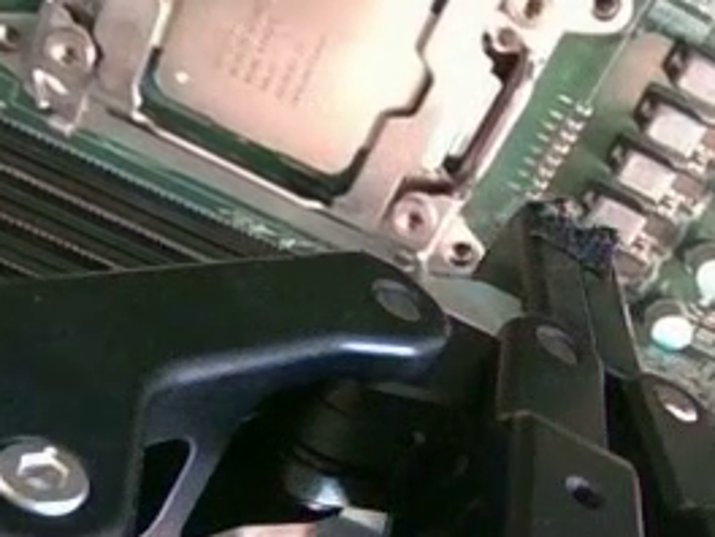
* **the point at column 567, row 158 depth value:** 0.205 m.
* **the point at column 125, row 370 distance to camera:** 0.088 m.
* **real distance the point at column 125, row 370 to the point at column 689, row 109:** 0.137 m.
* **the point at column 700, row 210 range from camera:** 0.207 m.
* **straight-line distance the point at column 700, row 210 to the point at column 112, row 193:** 0.116 m.
